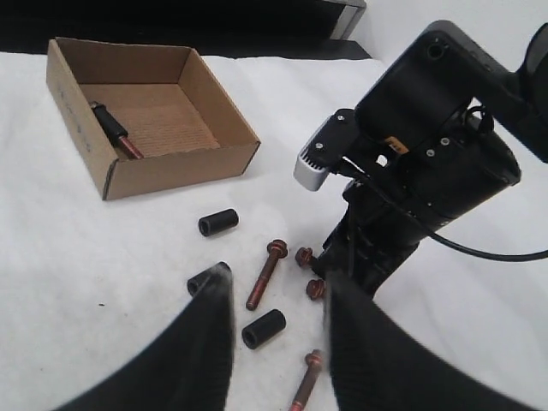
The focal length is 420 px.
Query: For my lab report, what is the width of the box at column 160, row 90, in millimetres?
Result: ~154 millimetres
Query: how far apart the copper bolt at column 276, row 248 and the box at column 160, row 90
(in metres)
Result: ~0.230 metres
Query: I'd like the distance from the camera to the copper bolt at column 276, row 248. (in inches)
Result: ~15.0 inches
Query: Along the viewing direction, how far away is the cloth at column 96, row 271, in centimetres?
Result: ~30.8 centimetres
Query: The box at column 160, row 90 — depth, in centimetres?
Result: ~47.5 centimetres
